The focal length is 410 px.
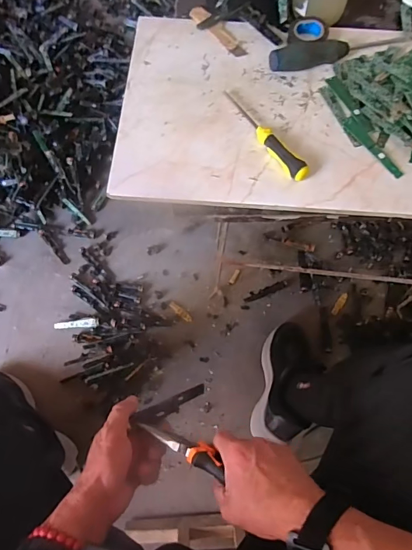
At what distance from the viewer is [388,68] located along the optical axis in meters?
0.534

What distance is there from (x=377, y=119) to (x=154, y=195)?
285 mm

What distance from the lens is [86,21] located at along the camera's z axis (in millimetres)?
1147

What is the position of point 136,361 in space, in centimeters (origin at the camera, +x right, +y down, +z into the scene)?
(-14.1, 17.4, 81.4)

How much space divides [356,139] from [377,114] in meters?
0.041

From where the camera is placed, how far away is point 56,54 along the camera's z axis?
3.527 ft

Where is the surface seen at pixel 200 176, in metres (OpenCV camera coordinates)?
(-0.006, -0.114, 0.485)

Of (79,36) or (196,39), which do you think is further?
(79,36)

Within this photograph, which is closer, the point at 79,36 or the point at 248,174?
the point at 248,174

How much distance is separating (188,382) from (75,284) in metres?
0.317

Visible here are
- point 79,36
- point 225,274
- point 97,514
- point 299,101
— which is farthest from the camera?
point 79,36

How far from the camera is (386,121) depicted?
498mm

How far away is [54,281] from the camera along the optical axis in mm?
890

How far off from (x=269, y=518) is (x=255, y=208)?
0.317 metres

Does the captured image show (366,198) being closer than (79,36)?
Yes

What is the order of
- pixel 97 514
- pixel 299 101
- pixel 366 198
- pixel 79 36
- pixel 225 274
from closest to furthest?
pixel 97 514, pixel 366 198, pixel 299 101, pixel 225 274, pixel 79 36

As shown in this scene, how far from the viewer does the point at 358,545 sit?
0.956 feet

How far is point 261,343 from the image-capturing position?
83.9 centimetres

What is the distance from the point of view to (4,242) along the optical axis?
0.917m

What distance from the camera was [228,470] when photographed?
1.191 feet

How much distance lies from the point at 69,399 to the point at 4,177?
50.5 centimetres

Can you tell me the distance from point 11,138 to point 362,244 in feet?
2.620

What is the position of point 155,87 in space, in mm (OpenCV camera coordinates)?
(-64, -234, 534)
